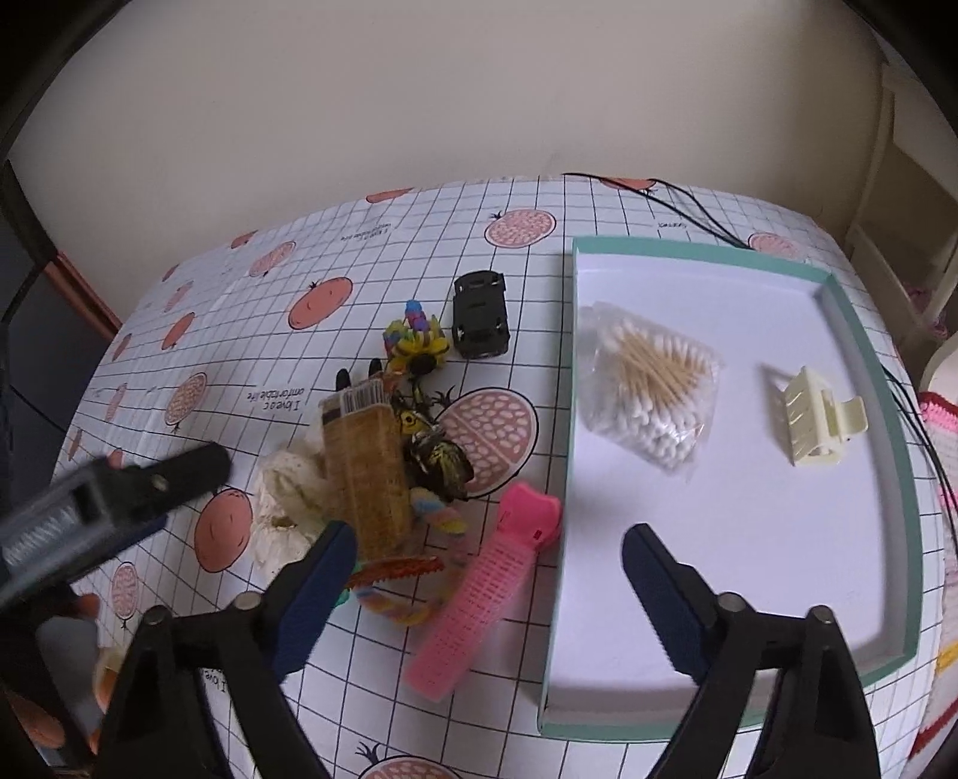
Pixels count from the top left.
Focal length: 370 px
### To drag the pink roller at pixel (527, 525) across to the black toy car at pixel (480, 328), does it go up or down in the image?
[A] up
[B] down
A

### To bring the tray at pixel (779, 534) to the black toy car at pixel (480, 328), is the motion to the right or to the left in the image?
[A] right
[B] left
B

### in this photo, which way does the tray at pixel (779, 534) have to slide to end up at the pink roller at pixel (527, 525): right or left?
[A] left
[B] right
A

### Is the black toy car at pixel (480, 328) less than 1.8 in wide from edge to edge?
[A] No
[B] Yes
B

